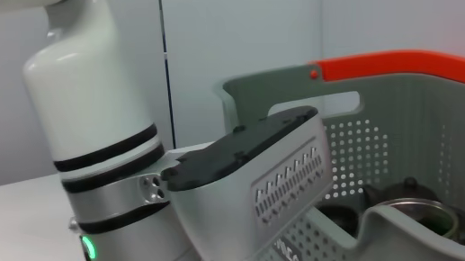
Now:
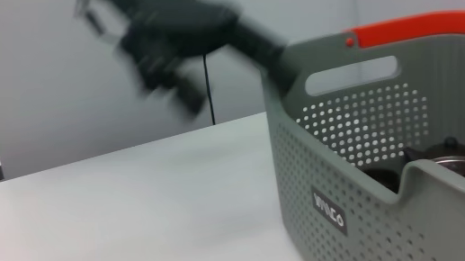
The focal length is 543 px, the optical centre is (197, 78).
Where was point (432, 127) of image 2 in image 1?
[391, 165]
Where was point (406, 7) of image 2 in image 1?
[370, 43]
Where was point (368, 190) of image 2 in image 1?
[326, 232]
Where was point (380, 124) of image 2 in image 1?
[340, 160]
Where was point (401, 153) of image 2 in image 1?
[360, 190]
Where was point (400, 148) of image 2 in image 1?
[360, 185]
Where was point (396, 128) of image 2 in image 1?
[356, 164]
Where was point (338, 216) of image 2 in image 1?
[294, 256]
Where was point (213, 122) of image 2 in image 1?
[174, 145]
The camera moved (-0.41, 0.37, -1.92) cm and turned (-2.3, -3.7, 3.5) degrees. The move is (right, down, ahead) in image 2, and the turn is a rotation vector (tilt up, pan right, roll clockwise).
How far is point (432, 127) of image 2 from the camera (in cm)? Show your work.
Match in image 1: (391, 165)
Lens distortion: small
Without the rotation = (391, 165) rotated by (2.3, 3.7, -3.5) degrees = (435, 131)
Shift in y = 131 - 127 = 4 px, too small to triangulate
Estimated depth ≈ 63.6 cm
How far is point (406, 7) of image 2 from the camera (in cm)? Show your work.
Match in image 1: (370, 43)
Lens distortion: small
Without the rotation = (370, 43) rotated by (2.3, 3.7, -3.5) degrees = (407, 8)
Shift in x = 407 - 406 = 1 px, too small to triangulate
Estimated depth ≈ 79.3 cm
